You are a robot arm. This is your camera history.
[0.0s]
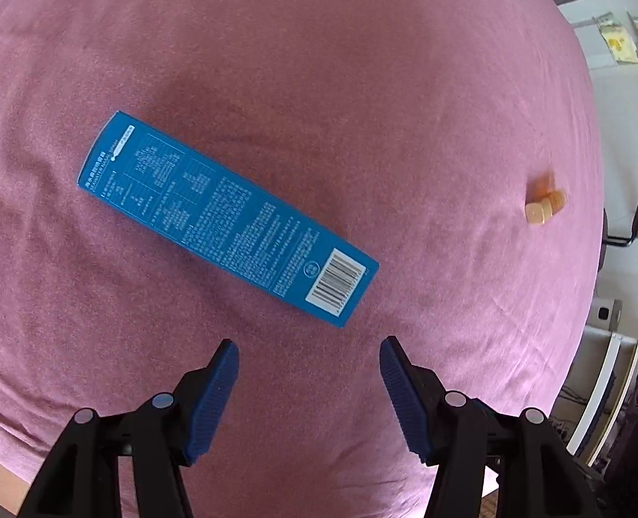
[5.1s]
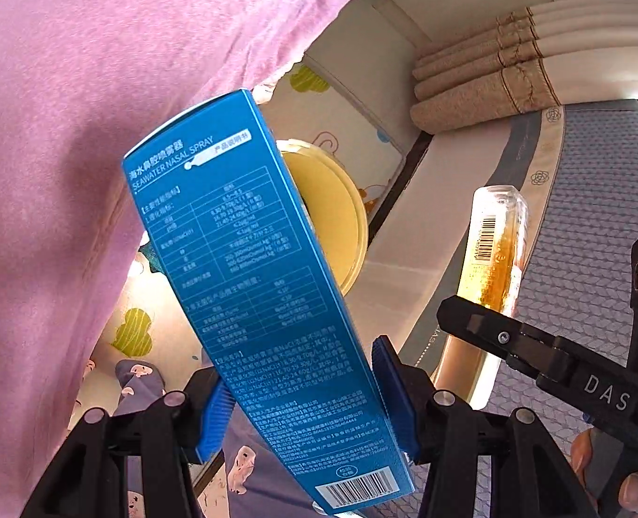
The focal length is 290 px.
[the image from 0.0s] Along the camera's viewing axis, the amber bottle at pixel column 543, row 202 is 0.30 meters out.
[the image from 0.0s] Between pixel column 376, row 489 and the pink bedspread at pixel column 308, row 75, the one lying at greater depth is pixel column 376, row 489.
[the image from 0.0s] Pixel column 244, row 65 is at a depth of 0.17 meters.
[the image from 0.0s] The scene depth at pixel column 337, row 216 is 0.20 meters.
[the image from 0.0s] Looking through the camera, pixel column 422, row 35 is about 0.22 meters away.
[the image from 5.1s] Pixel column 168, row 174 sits 0.07 meters from the camera.
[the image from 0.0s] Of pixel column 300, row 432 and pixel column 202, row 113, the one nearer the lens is pixel column 202, row 113.
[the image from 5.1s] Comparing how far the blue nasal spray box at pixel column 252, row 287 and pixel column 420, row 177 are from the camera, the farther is pixel column 420, row 177.
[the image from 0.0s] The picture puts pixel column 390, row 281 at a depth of 0.22 meters.
